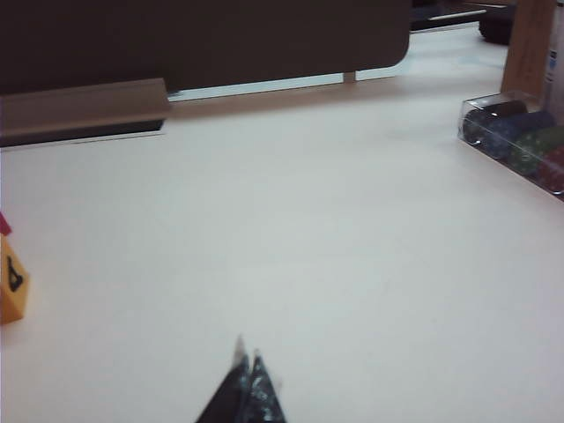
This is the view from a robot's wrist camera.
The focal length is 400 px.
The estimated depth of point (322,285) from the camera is 310mm.
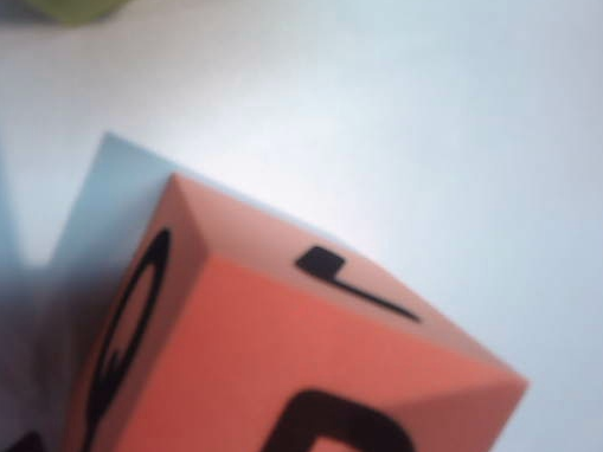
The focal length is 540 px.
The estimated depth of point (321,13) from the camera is 104mm.
